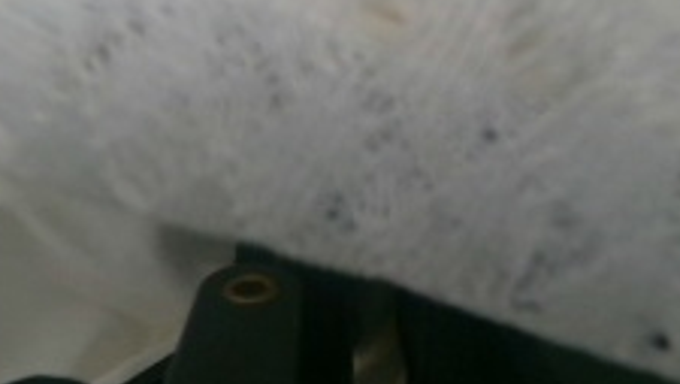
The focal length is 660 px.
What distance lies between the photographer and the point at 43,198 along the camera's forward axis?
12.0cm

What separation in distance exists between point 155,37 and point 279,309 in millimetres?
76

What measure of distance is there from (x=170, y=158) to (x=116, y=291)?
26 mm

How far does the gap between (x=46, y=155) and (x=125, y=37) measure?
0.027 m

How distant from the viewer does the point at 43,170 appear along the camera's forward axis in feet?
0.407

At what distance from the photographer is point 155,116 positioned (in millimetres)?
115

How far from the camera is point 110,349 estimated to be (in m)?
0.112

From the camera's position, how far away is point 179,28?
12.5 centimetres

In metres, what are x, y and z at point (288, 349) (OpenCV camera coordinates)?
(-0.005, 0.015, 0.062)

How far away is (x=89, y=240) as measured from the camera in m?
0.117

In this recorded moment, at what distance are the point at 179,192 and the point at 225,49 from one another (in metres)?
0.027

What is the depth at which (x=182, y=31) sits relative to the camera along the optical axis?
12.4 cm

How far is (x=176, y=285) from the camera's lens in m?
0.116

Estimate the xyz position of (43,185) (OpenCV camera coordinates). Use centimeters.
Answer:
(-5.7, -0.1, 12.3)

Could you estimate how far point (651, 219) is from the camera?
0.092 metres

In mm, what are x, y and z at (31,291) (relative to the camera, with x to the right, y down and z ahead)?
(-52, 17, 110)
